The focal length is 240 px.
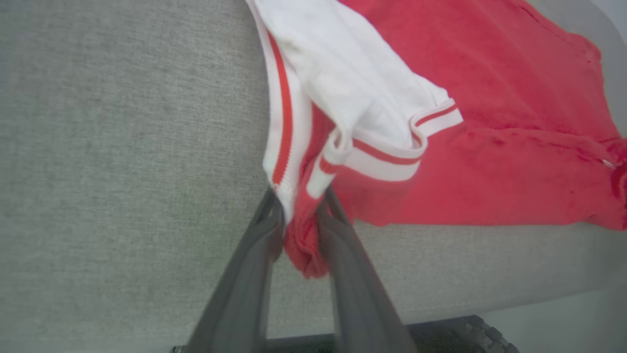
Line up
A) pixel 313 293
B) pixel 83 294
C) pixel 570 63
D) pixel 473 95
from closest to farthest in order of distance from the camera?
pixel 83 294, pixel 313 293, pixel 473 95, pixel 570 63

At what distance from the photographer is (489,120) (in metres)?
0.194

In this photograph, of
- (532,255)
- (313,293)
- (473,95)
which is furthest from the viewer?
(532,255)

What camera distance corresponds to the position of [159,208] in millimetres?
120

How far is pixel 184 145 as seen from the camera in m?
0.126

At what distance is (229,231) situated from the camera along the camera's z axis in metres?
0.130

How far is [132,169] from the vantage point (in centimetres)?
11.7

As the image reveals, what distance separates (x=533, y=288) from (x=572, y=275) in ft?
0.211

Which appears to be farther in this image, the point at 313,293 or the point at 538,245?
the point at 538,245

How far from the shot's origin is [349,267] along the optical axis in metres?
0.066

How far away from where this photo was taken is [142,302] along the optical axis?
11.5 cm

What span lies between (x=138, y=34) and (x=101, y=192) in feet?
0.276

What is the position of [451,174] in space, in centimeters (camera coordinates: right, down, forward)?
(10.2, 0.4, 17.5)

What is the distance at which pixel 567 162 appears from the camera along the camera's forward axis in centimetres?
22.1

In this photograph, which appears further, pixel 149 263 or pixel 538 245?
pixel 538 245

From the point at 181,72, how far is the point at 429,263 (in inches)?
8.06

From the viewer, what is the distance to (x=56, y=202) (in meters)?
0.107

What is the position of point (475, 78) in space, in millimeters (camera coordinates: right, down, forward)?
(134, -74, 195)

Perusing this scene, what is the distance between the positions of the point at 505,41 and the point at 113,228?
0.325 m

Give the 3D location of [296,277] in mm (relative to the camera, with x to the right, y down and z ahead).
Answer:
(-10, 65, 142)

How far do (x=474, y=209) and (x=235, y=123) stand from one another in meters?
0.184

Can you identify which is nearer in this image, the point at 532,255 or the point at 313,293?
the point at 313,293
